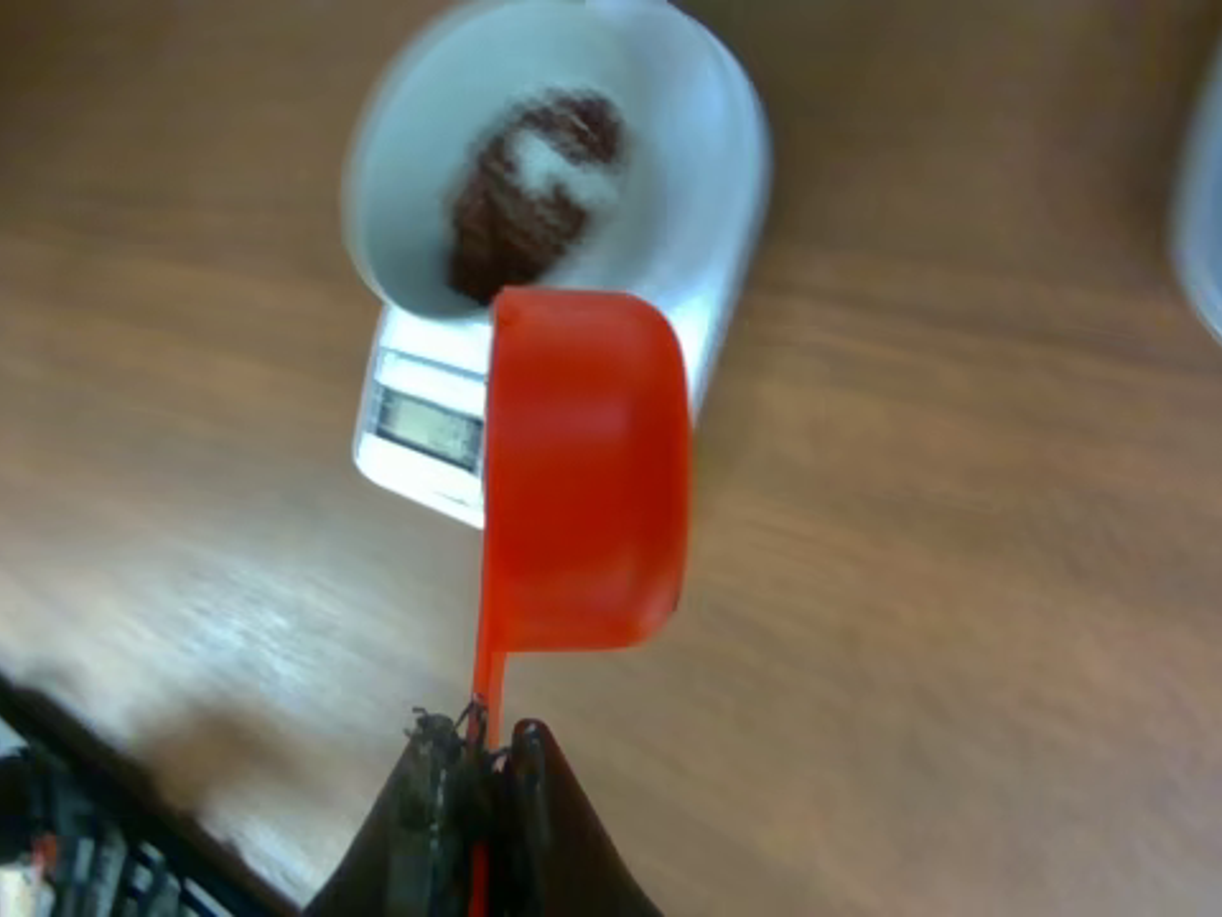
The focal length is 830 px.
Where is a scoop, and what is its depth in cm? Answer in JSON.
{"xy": [586, 472], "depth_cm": 9.8}
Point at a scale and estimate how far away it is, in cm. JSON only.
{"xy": [421, 416], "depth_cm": 37.6}
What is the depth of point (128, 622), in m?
0.51
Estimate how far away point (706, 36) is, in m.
0.30
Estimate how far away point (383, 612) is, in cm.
39.8
